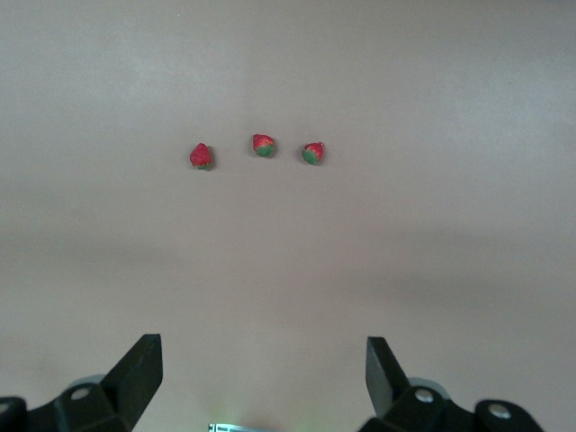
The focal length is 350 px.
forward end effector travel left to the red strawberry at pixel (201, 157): 0.38 m
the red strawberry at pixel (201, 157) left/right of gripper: Left
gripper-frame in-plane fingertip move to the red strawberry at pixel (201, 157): Left by 0.12 m / up by 0.11 m
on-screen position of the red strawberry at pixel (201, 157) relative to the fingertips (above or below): Above
